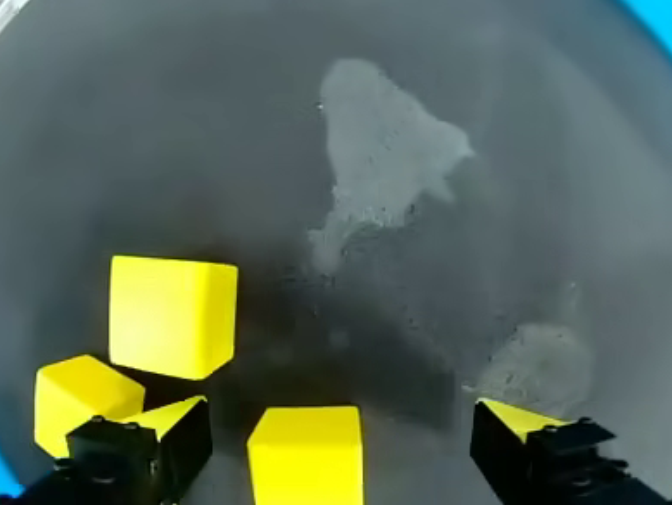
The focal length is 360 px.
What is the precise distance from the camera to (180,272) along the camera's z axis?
0.085 metres

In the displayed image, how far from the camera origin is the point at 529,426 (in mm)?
77

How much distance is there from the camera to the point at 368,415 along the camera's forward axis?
112 mm

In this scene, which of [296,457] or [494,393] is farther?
[494,393]

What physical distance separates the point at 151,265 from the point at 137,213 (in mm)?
44

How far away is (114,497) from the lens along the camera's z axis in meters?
0.049

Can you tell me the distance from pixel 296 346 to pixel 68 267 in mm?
97

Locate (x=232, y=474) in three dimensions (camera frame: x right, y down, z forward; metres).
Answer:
(-0.038, 0.079, 0.110)

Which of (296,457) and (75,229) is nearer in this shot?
(296,457)

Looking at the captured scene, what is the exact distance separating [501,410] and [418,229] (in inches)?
2.47

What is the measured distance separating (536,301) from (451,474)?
70 millimetres

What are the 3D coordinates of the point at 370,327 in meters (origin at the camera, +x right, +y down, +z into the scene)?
(0.011, 0.024, 0.114)

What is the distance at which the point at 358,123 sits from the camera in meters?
0.120

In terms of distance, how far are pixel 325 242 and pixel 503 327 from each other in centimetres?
6.7

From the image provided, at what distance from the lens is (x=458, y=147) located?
0.390 ft

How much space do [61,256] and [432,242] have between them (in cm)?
14.2

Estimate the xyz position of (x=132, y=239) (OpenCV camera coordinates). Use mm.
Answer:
(-73, -5, 117)

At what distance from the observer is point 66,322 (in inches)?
4.49

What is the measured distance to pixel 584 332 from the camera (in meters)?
0.113

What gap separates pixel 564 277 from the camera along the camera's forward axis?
115 millimetres
